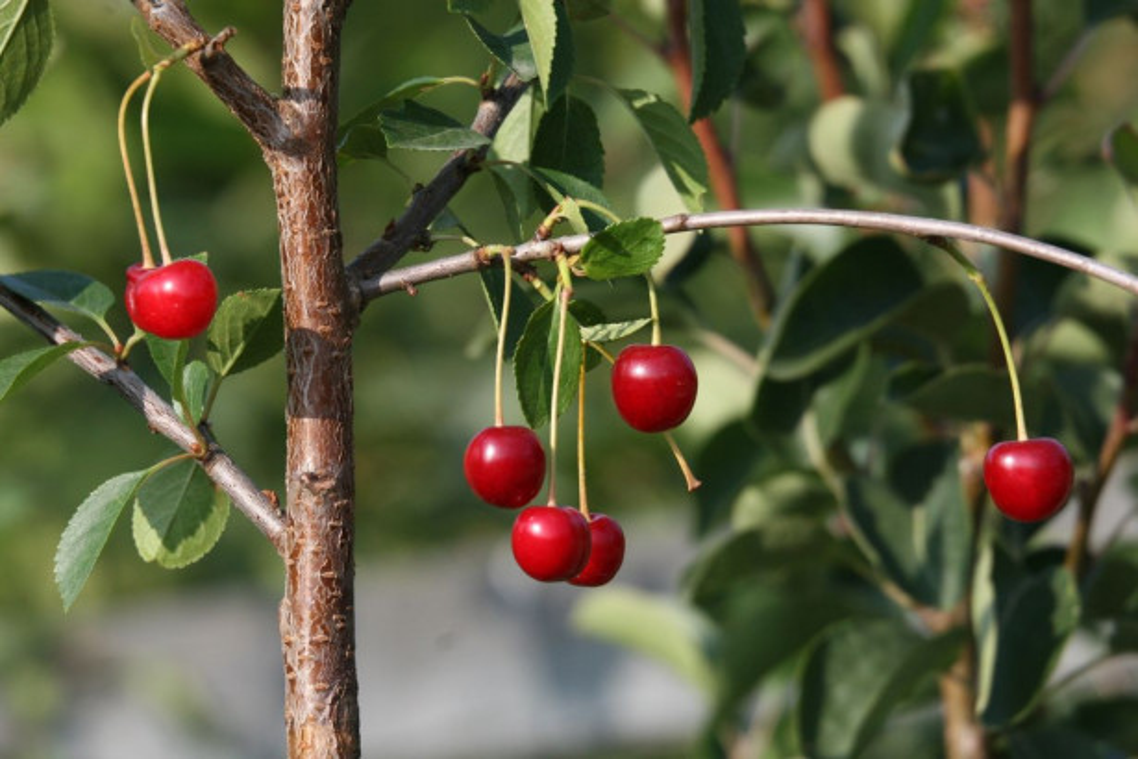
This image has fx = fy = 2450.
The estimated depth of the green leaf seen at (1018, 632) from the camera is 67.7 cm.
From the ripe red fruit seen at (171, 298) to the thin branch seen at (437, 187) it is 6.8 cm.
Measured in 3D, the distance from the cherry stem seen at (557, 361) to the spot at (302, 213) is 5.8 cm.
